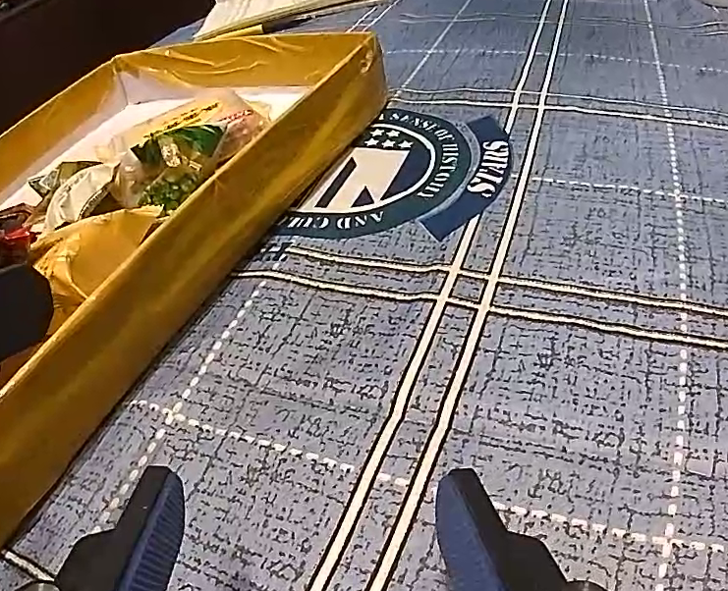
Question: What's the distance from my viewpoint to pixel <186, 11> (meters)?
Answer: ~1.358 meters

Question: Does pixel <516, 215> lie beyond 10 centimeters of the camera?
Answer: yes

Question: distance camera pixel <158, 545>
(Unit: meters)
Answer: ~0.090 meters

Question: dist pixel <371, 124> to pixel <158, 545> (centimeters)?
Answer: ~27.3 centimeters

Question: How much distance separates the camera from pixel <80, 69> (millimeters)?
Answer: ~1252 millimeters

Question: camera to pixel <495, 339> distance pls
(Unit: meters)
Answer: ~0.194 meters

